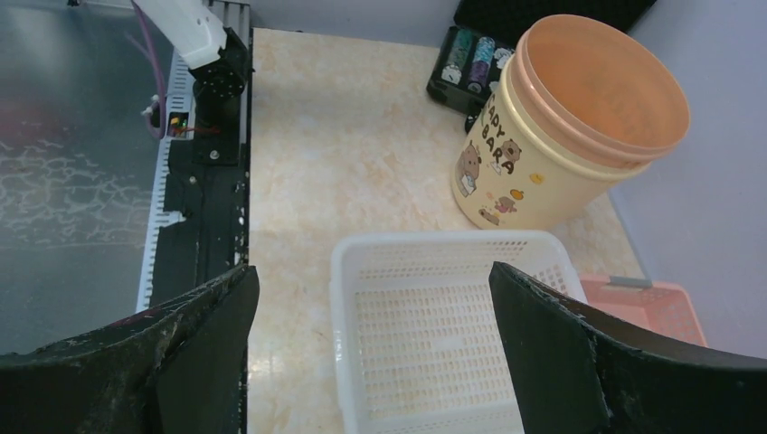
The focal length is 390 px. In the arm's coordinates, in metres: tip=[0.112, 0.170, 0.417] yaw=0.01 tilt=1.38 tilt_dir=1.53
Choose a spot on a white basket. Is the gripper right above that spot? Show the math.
White basket: pixel (421, 368)
Going straight down, the gripper lands at: (296, 387)
Error right in the picture ≈ 0.171 m
Error up in the picture ≈ 0.028 m
Picture right, in the arm's axes = (cos(yaw), sin(yaw)) = (cos(0.01), sin(0.01)) = (1.000, 0.010)
Picture up, in the arm's axes = (-sin(yaw), cos(yaw)) = (-0.010, 1.000)
Move = error right × picture right + error up × picture up = 0.171 × (1.000, 0.010) + 0.028 × (-0.010, 1.000) = (0.171, 0.030) m
Goal = tip + move = (0.112, 0.170) + (0.171, 0.030) = (0.283, 0.200) m
Distance to move = √(0.171² + 0.030²) = 0.174 m
Lined up (within 0.02 m)? 0.174 ≥ 0.02, so no
